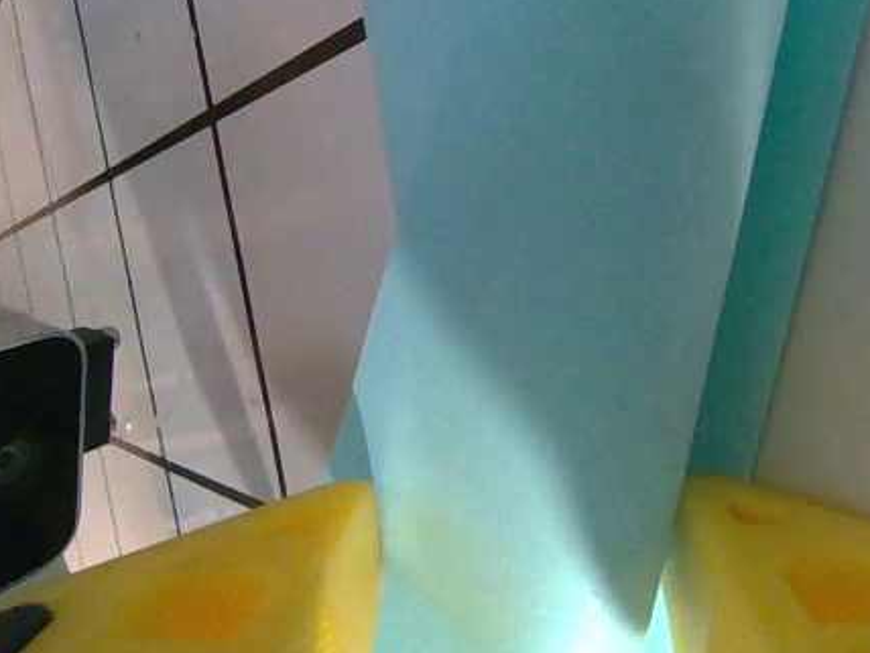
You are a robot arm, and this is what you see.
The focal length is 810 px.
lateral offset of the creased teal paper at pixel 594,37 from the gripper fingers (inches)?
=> 0.3 inches to the right
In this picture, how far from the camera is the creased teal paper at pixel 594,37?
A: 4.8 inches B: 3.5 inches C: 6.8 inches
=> B
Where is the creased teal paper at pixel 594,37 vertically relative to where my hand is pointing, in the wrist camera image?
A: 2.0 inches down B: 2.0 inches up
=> B
